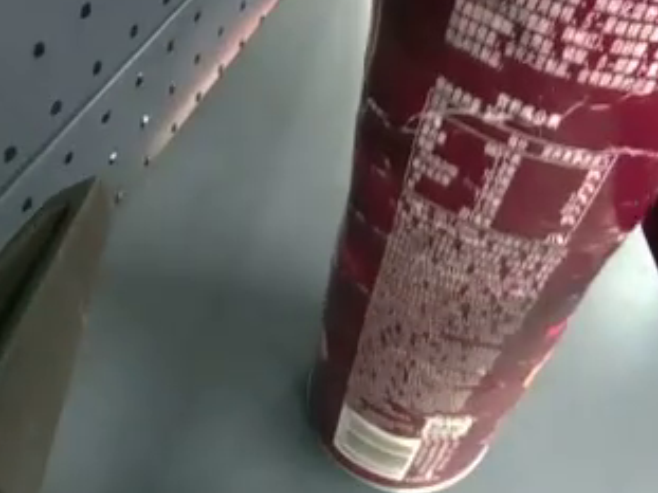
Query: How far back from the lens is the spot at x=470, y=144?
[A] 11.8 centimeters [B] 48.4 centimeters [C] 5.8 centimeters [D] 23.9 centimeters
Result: A
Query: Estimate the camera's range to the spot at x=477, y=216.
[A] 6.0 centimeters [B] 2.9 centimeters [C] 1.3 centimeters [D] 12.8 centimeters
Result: D
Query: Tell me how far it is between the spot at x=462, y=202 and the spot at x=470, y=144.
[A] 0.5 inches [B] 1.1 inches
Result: A
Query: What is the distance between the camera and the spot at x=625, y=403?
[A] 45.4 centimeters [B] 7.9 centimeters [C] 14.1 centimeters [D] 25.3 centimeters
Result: D
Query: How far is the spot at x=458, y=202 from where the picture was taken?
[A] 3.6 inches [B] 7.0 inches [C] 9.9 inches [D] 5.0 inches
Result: D
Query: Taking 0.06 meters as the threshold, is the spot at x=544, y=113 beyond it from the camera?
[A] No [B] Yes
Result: B
